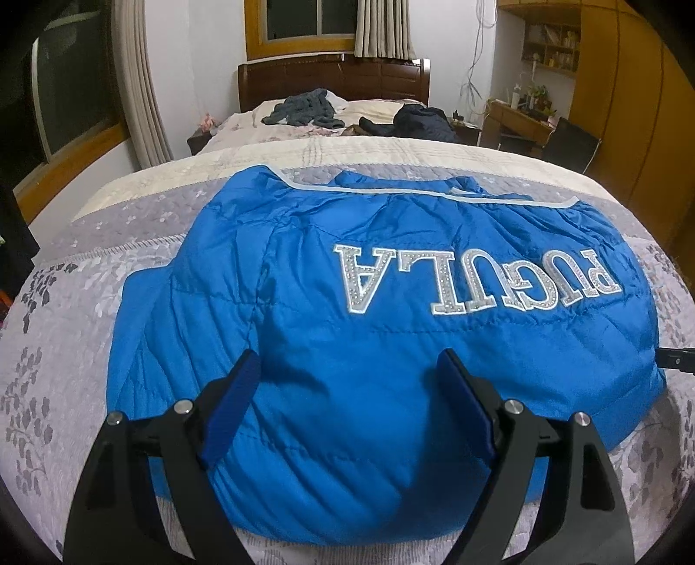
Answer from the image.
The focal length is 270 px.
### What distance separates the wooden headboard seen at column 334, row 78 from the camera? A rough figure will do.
76 in

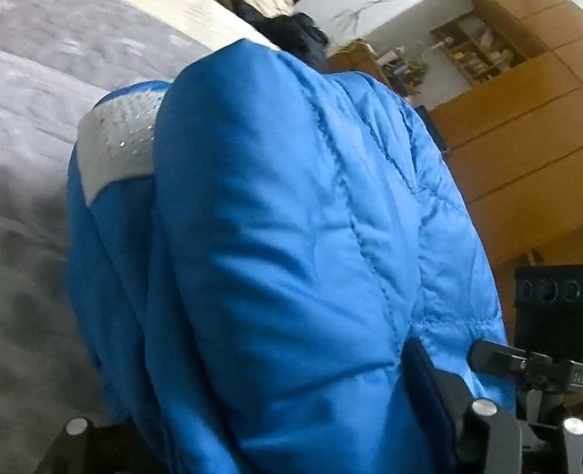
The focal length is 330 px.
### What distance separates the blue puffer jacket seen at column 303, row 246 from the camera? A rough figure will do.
3 in

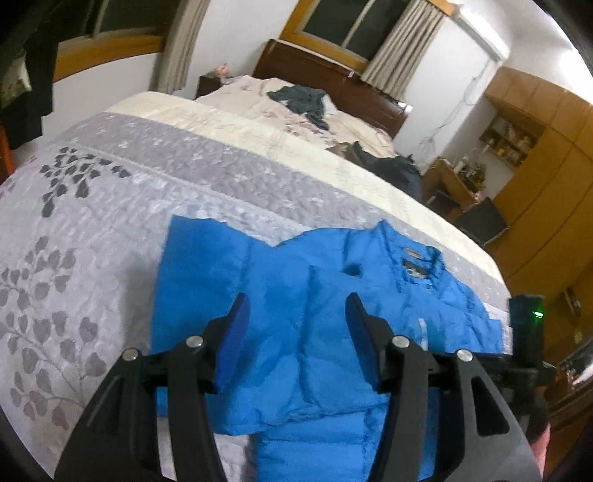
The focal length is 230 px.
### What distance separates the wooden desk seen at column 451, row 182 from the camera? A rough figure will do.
85 in

